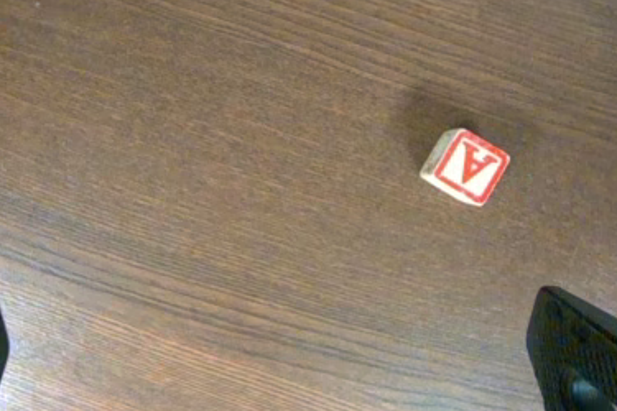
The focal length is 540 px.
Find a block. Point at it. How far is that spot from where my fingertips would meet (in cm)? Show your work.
Where the fingertips would meet: at (266, 320), depth ~ 9.5 cm
Block: at (464, 165), depth ~ 27.1 cm
Forward = object depth - fingertip depth = 27.1 - 9.5 = 17.6 cm
Right of the fingertips ~ 9.9 cm
Down from the fingertips ~ -1.6 cm
Total distance = sqrt(forward**2 + right**2 + down**2) = sqrt(17.6**2 + 9.9**2 + (-1.6)**2) = 20.3 cm
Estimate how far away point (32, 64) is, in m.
0.319
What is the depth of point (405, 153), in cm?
30.4
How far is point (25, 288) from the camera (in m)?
0.310
